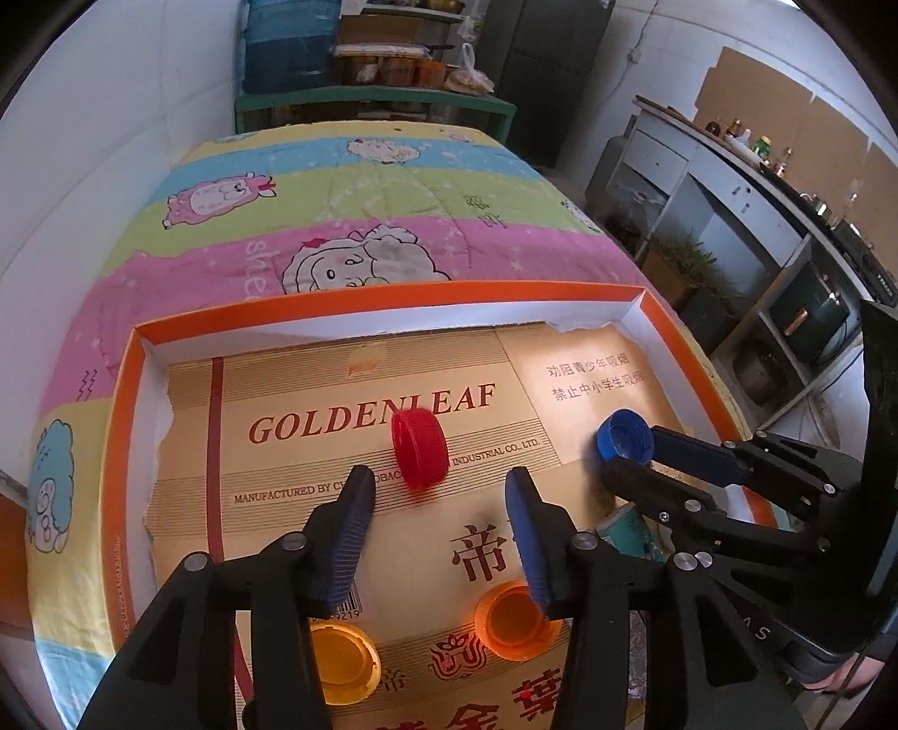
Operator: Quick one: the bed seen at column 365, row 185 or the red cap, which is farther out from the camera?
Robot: The bed
